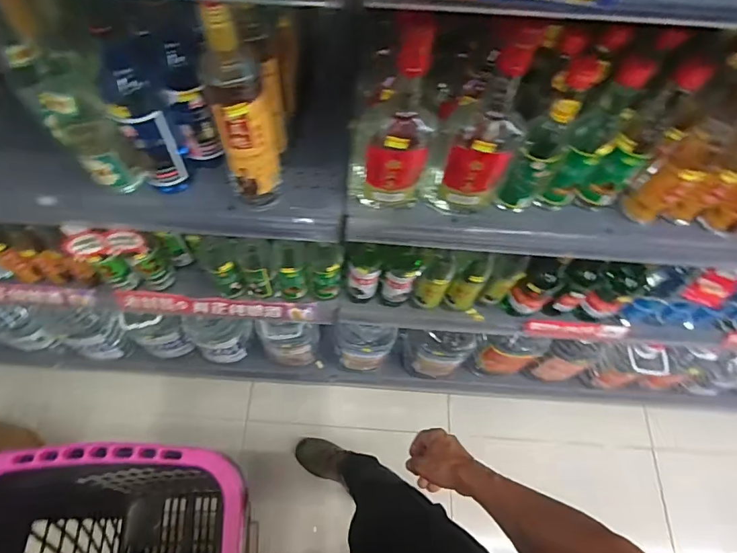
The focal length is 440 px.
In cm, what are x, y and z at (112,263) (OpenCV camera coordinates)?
(-47.5, -2.3, 79.0)

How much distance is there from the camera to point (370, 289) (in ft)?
2.844

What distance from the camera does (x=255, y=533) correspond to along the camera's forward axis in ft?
3.695

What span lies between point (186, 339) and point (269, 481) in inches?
19.42

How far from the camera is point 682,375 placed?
120.1 cm

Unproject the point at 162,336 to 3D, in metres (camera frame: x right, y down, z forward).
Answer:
(-0.505, 0.148, 1.040)

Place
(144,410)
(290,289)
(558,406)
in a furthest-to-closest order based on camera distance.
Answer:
(558,406), (144,410), (290,289)

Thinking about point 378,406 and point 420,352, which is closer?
point 420,352

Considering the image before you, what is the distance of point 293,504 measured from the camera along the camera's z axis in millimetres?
1200

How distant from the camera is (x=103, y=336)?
3.366 feet

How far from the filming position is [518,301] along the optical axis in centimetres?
89.9

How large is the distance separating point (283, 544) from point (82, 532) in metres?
0.576

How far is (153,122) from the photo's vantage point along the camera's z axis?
0.506 meters

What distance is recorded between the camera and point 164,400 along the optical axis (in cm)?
121.3

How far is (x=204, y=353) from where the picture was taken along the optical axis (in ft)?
3.790

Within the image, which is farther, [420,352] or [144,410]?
[144,410]

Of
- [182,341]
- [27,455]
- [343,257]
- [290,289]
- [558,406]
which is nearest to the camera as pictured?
[27,455]

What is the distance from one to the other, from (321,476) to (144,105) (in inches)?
40.36

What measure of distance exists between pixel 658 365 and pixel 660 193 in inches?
25.78

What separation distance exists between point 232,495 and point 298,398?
2.403 ft

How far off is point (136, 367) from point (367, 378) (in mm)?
653

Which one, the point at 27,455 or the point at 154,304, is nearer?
the point at 27,455

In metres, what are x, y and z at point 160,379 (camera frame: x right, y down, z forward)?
(-0.592, 0.295, 1.207)
